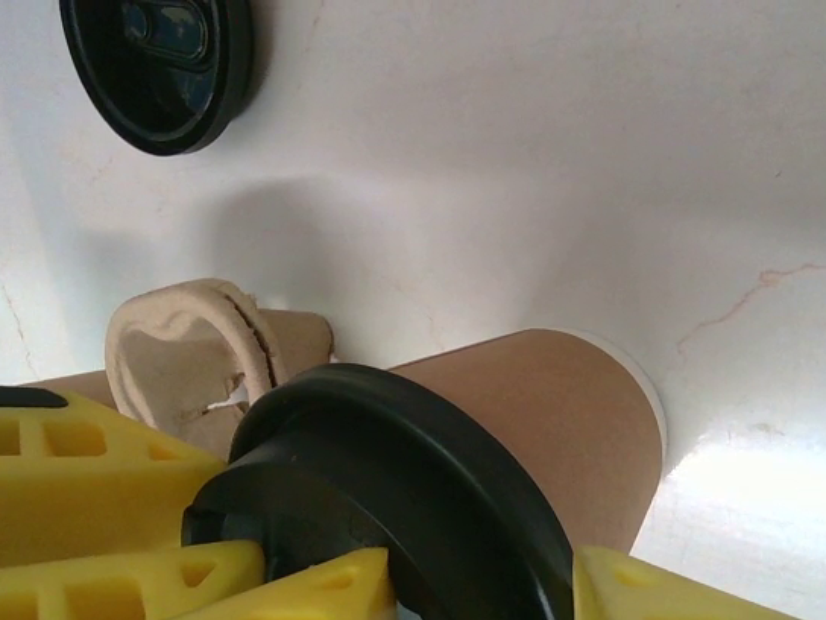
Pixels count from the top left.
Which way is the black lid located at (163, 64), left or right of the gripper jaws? Left for the black lid located at (163, 64).
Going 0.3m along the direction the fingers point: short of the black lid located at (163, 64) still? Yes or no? no
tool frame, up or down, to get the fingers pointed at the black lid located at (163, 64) The gripper should go up.
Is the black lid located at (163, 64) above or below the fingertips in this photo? In the photo, the black lid located at (163, 64) is above the fingertips.
